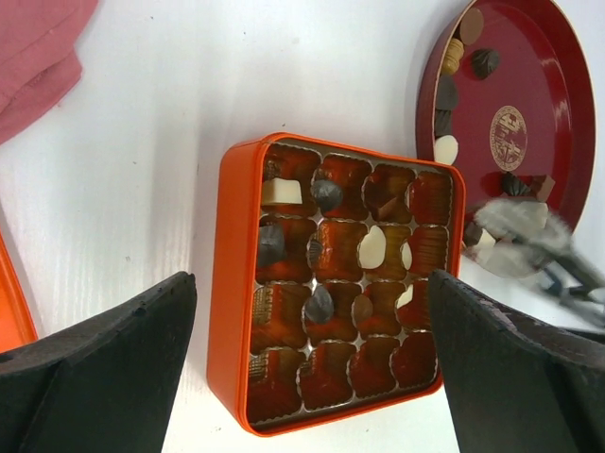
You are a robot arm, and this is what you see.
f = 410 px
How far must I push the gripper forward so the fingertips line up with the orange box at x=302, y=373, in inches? approximately 0.9 in
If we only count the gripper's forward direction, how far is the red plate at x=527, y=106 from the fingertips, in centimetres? approximately 32.0 cm
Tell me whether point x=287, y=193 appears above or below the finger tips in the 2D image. above
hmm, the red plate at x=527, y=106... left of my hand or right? right
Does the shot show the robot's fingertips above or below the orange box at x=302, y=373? above
